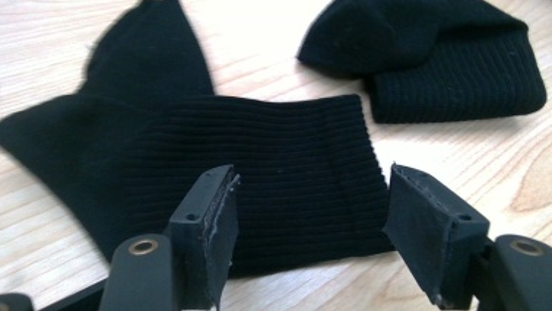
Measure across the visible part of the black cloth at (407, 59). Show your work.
Actual size ≈ 11.0 cm
Endpoints: (300, 59), (535, 59)
Size in the image = 535 - 300 = 235 px
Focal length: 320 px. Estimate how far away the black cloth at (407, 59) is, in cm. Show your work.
Depth = focal length * actual size / size in the image = 320 * 11.0 / 235 = 15.0 cm
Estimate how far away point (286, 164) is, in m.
0.138
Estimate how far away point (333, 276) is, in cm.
12.1
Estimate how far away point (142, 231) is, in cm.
10.3
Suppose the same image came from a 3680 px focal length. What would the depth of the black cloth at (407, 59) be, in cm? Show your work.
Depth = focal length * actual size / size in the image = 3680 * 11.0 / 235 = 172.3 cm
